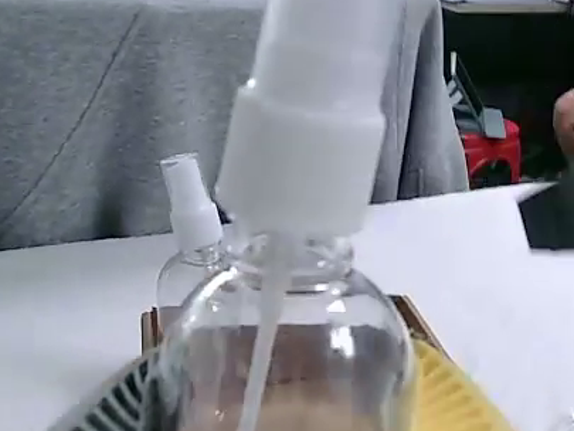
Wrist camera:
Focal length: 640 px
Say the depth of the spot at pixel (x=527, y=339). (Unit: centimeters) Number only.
46.5
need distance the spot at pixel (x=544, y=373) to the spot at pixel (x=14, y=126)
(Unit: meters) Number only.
0.432
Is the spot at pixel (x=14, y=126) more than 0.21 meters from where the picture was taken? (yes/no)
yes
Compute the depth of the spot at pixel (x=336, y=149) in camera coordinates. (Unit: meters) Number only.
0.083
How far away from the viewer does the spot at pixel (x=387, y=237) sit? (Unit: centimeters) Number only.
57.9
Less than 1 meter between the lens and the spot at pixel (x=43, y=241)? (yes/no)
yes
